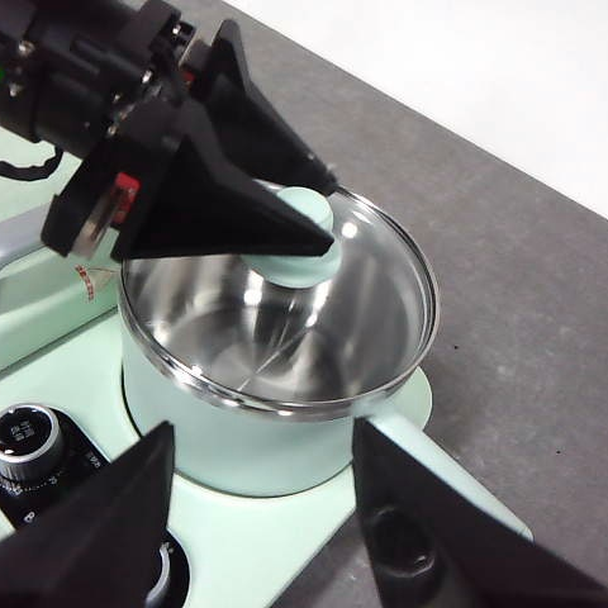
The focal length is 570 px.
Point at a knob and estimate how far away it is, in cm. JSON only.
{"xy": [25, 440], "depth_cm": 27.7}
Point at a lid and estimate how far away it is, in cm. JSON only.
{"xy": [259, 345], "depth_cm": 32.2}
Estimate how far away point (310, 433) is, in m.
0.248
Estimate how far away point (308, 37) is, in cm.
78.7
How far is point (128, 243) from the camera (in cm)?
21.1
